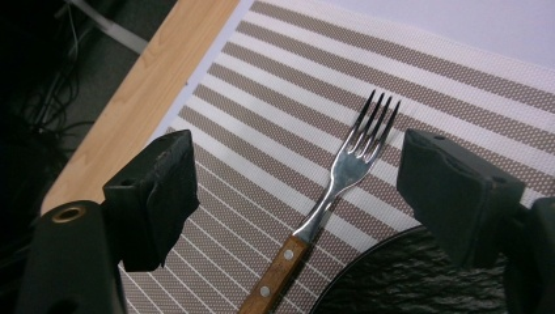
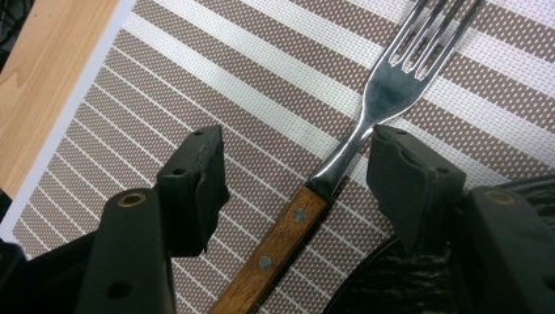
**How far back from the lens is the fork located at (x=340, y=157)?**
12.7 cm

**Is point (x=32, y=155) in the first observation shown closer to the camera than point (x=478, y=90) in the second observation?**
no

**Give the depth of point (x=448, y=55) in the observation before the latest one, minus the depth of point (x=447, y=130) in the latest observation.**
7.0 cm

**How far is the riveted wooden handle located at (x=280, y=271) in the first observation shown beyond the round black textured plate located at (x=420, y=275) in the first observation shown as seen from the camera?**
2.9 cm

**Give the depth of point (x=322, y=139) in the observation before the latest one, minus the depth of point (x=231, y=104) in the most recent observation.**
5.4 cm

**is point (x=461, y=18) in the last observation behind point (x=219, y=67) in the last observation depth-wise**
no

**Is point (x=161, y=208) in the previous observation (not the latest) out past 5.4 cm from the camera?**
yes

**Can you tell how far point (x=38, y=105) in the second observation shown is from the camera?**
21.1 cm

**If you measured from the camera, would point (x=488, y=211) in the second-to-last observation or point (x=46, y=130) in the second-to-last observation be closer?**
point (x=488, y=211) in the second-to-last observation

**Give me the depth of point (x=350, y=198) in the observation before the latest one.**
18.3 cm

